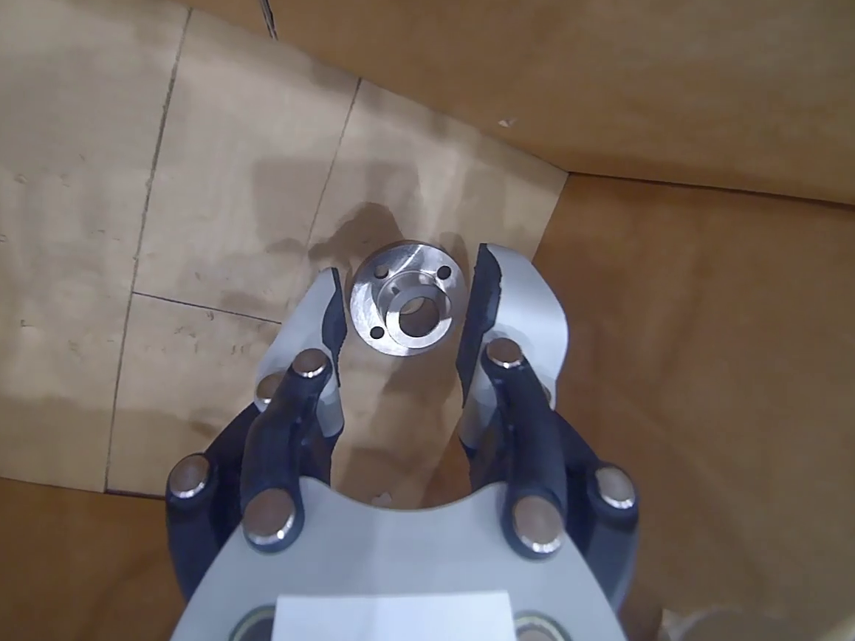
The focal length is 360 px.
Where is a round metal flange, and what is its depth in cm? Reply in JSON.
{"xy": [380, 303], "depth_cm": 16.0}
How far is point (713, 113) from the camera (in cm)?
6.8
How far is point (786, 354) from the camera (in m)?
0.084
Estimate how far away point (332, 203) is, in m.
0.150
